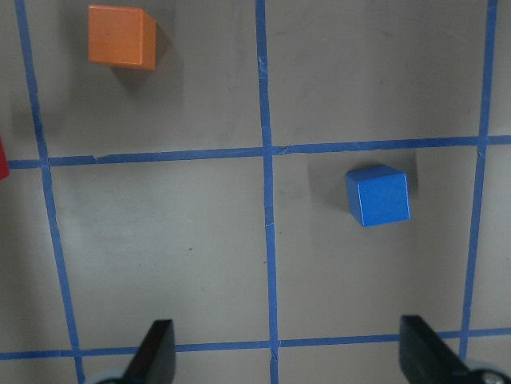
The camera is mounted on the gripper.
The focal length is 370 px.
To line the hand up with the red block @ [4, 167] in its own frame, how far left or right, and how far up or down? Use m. 0.236 m left and 0.064 m up.
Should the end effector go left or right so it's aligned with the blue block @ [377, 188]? right
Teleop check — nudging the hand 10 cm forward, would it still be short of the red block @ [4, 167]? Yes
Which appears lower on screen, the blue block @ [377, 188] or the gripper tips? The gripper tips.
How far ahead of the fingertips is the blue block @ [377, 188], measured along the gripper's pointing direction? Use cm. 21.0 cm.
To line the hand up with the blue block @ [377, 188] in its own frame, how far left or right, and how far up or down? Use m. 0.106 m right and 0.043 m up.
